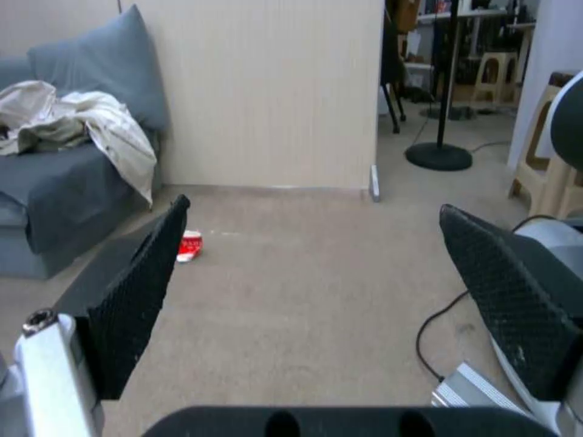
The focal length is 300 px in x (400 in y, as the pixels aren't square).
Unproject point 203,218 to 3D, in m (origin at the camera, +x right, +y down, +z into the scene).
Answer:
(-0.407, -0.010, 1.355)

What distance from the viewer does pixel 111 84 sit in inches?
54.74

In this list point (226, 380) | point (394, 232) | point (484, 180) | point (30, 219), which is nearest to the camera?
point (226, 380)

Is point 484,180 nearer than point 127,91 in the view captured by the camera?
No

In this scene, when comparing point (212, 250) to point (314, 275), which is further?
point (212, 250)

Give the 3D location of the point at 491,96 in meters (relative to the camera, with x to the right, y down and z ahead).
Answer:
(2.172, -1.033, 3.210)

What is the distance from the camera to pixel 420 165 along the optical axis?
1.790 meters

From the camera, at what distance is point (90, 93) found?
136.6 centimetres

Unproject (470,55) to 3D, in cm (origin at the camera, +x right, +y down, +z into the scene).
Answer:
(216.3, -151.8, 356.5)

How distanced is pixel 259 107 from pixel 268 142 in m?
0.140

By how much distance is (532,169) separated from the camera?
131.9cm

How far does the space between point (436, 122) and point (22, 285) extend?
2817 mm

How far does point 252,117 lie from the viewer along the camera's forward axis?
1507 millimetres

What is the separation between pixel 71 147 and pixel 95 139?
0.100 metres

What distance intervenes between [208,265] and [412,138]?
178.2 cm

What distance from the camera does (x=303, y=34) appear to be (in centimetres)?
135.5

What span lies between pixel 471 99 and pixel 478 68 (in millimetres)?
456

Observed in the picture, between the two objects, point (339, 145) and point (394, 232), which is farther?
point (339, 145)

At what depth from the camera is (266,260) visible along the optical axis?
1.091m

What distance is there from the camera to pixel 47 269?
1.043 m

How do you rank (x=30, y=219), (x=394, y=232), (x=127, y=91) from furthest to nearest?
(x=127, y=91), (x=394, y=232), (x=30, y=219)

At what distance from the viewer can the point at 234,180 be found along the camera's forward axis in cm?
162.4

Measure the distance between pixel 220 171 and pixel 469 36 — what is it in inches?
136.69
